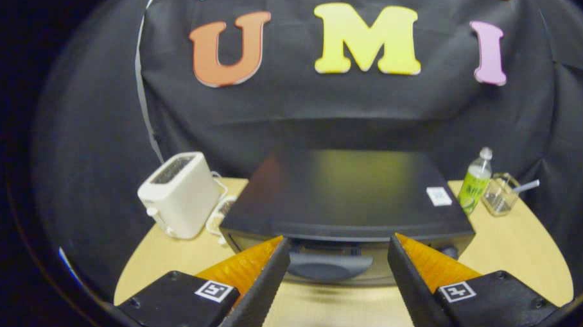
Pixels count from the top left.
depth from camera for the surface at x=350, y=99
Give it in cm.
57
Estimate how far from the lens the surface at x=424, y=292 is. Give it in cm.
6
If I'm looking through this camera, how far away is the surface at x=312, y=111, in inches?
24
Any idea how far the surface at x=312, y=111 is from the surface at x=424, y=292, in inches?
24
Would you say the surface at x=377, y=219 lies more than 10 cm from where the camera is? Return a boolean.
true
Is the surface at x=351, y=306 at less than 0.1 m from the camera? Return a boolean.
false
